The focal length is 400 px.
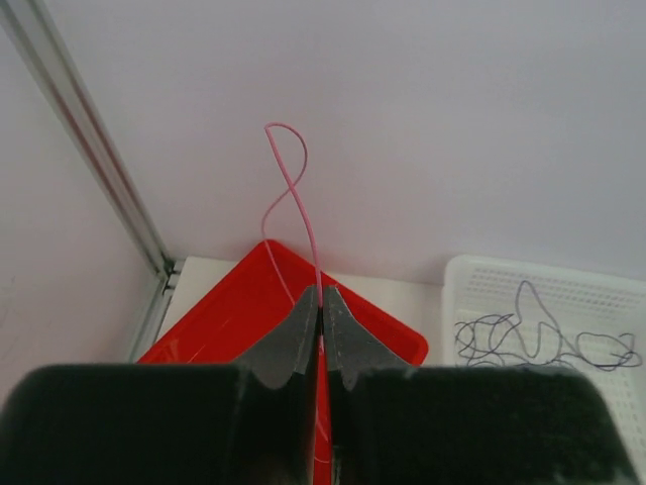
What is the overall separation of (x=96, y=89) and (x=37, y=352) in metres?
0.299

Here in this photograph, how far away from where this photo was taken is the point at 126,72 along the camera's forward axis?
0.406 metres

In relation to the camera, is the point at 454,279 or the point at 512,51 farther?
the point at 454,279

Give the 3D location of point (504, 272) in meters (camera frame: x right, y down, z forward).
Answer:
(0.263, 0.034, 0.580)

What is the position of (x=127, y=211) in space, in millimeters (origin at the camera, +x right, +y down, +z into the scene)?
(-285, -53, 567)

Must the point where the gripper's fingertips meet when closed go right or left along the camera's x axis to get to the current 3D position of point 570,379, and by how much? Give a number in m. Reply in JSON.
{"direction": "right", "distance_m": 0.023}

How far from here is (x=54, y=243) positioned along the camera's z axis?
1.457 feet

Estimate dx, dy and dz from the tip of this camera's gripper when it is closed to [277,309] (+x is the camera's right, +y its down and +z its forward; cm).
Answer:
(-7.6, 7.9, 48.1)

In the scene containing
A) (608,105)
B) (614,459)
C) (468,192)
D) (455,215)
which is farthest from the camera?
(455,215)

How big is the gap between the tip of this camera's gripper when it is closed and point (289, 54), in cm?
29.9

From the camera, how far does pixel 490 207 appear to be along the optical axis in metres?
0.502

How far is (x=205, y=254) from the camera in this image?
67.6cm

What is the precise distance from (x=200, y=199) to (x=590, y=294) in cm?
59.1

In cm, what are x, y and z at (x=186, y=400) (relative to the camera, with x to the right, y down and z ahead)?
(-1.1, 1.2, 3.2)

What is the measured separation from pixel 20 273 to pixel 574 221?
645 mm

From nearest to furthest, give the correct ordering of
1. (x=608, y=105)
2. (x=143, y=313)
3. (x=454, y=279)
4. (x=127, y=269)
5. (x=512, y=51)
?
1. (x=512, y=51)
2. (x=608, y=105)
3. (x=454, y=279)
4. (x=127, y=269)
5. (x=143, y=313)

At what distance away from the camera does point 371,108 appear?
40.7 cm

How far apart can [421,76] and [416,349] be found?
0.335 m

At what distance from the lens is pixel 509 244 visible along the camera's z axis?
21.85 inches

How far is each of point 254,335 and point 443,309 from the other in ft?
0.921

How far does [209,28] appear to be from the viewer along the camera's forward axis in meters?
0.359

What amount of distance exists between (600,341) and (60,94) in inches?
31.37

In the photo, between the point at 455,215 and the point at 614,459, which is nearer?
the point at 614,459

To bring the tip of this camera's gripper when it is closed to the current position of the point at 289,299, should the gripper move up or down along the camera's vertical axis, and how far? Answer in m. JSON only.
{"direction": "down", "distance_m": 0.065}

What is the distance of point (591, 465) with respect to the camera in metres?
0.029

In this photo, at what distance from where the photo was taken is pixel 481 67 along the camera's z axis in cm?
35.8
